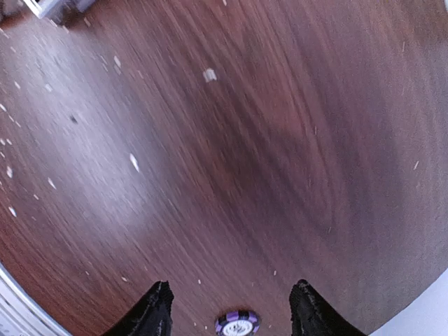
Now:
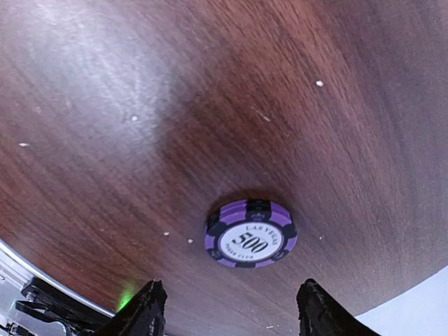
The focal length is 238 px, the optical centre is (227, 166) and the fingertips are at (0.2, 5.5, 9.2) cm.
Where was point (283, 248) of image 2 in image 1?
[252, 331]
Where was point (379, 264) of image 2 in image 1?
out of view
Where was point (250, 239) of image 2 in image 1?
[237, 327]
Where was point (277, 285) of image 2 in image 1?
out of view
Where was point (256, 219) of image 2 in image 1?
[242, 318]
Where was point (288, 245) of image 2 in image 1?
[254, 329]
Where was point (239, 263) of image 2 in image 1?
out of view
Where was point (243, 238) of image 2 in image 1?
[234, 327]
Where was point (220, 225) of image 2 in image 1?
[225, 322]
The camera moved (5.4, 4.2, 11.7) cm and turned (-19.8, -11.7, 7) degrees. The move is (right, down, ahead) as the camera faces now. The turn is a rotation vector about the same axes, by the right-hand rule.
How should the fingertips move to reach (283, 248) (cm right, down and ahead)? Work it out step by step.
In image 1: (252, 331)
Lens distortion: too large to triangulate
Depth by eye ≈ 10.0 cm
Right of the camera ≈ 2.5 cm
Down from the camera ≈ 3.7 cm
Offset = (right, down, depth) - fingertips = (2.5, 3.7, 10.0) - (0.2, 5.5, 9.2) = (2.3, -1.8, 0.8) cm
Between the fingers? maybe
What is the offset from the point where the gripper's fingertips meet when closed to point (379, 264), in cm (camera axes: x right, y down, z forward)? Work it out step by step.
In image 1: out of view, so can't triangulate
Depth by eye ≈ 12.8 cm
Right of the camera ≈ 10.3 cm
Down from the camera ≈ 6.6 cm
Offset = (right, down, depth) - fingertips = (10.3, 6.6, 12.8) - (0.2, 5.5, 9.2) = (10.1, 1.1, 3.6) cm
Between the fingers? no
